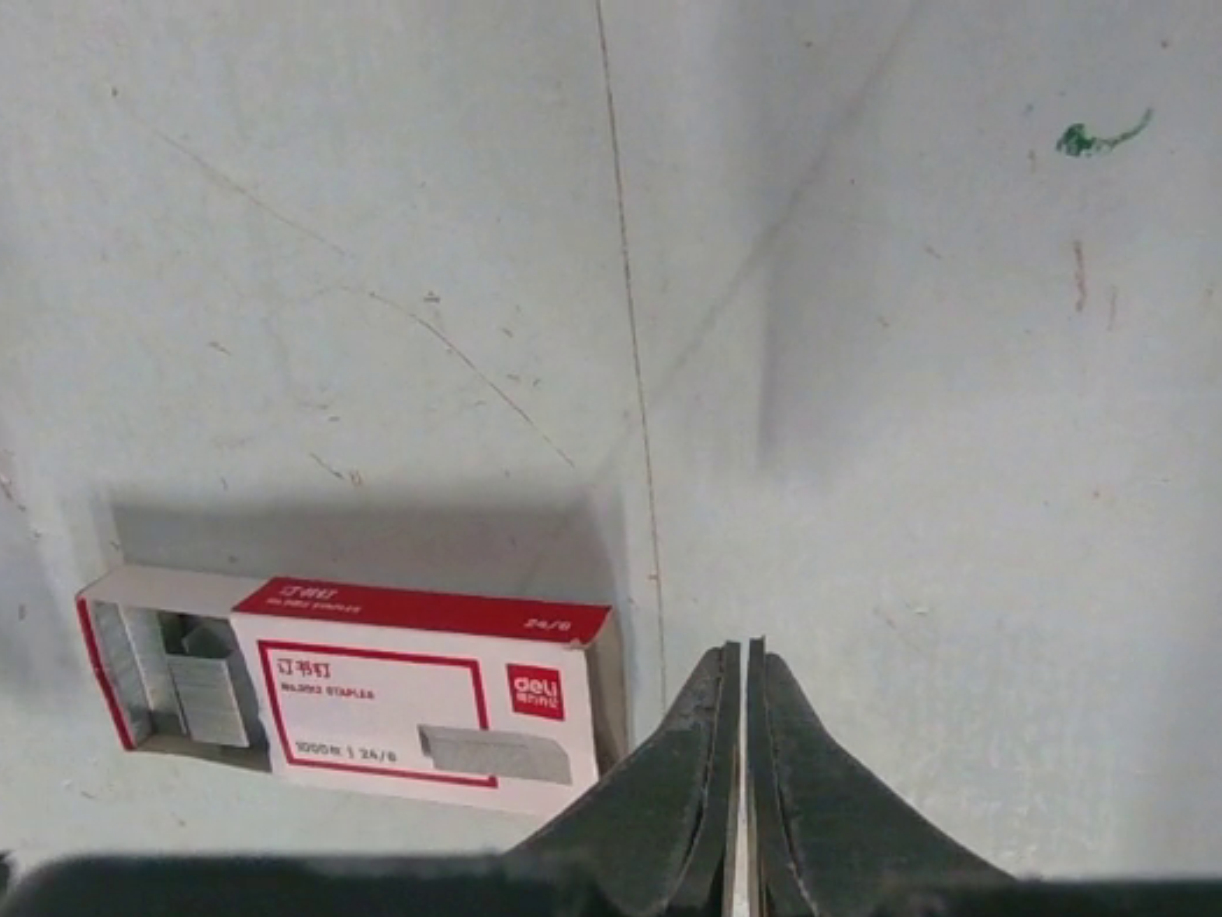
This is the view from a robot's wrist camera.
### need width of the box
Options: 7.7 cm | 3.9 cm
3.9 cm

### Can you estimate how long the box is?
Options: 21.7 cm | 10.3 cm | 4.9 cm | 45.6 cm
10.3 cm

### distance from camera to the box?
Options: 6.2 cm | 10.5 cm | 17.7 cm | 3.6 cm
17.7 cm

